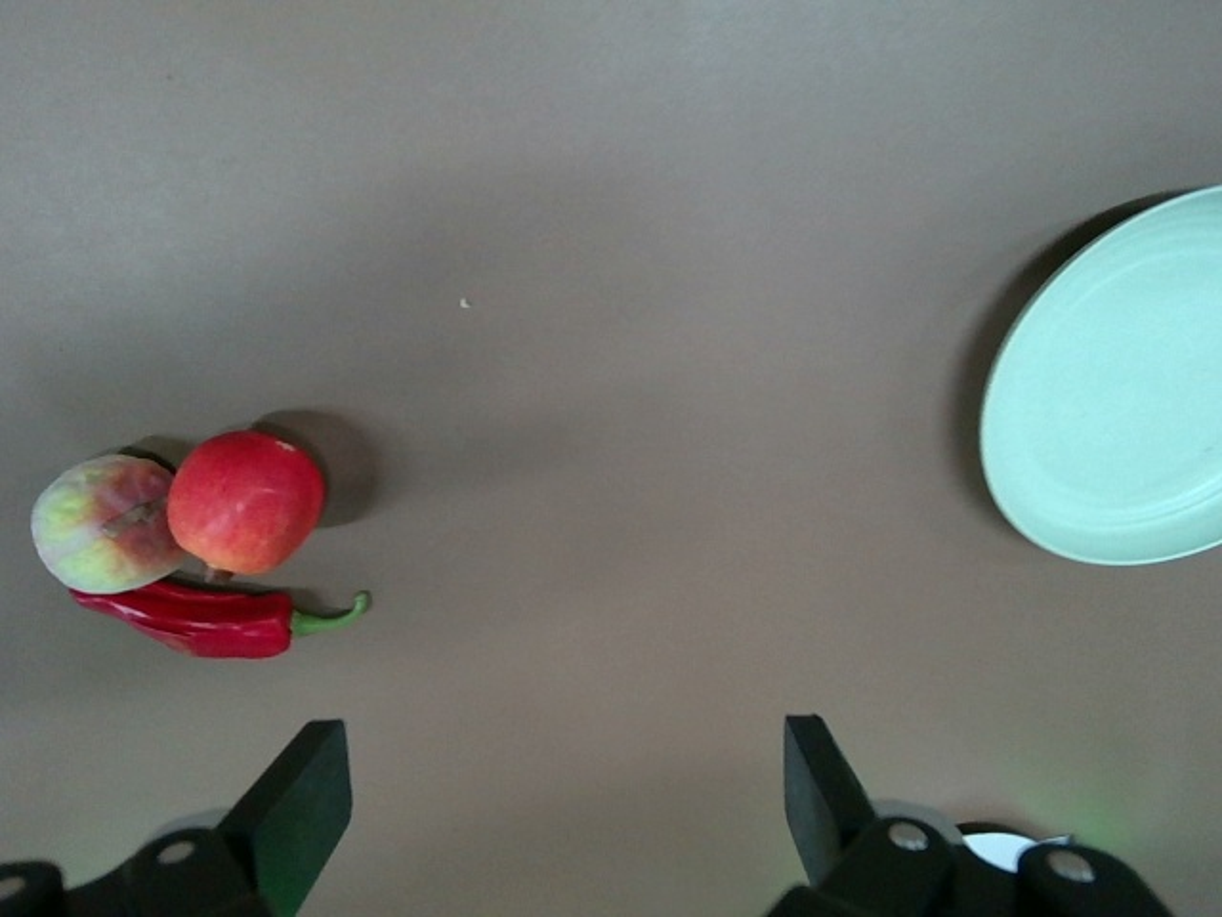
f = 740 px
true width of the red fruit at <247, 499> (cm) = 7.5
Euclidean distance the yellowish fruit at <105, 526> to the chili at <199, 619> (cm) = 9.2
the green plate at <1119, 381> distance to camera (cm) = 42.7
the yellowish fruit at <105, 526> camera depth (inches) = 15.4
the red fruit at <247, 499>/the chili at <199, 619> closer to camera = red fruit
